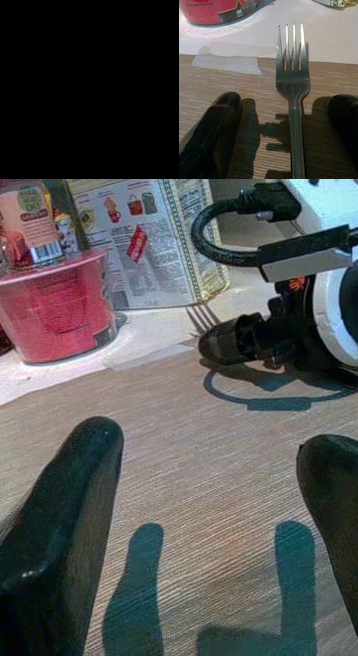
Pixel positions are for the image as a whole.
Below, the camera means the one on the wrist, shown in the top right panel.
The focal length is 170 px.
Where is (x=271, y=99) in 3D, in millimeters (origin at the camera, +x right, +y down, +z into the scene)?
(2, 7, 118)

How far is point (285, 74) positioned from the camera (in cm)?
13.0

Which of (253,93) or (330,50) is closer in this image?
(253,93)

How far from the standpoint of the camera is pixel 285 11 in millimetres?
219

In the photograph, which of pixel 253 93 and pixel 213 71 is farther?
pixel 213 71

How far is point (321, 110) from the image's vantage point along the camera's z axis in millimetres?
107

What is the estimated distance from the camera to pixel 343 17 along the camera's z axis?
19.0cm

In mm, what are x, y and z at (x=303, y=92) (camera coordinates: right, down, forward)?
(24, 2, 116)

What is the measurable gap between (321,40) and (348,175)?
0.12 metres

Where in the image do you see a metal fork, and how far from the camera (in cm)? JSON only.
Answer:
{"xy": [293, 84], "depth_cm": 12.2}

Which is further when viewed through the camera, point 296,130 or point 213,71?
point 213,71

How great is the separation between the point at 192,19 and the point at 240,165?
191 mm

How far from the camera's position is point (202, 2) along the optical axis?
186 mm

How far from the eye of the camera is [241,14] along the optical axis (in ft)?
0.69

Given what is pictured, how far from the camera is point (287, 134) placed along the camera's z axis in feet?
0.33

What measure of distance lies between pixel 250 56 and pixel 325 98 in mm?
78

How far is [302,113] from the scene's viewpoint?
0.11 metres

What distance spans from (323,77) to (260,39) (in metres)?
0.08
